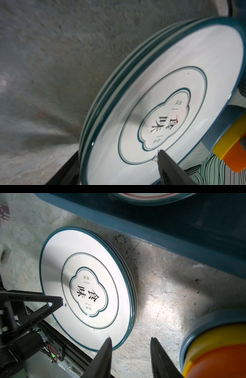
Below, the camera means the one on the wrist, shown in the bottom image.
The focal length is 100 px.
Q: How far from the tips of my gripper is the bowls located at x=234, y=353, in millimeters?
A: roughly 74 mm
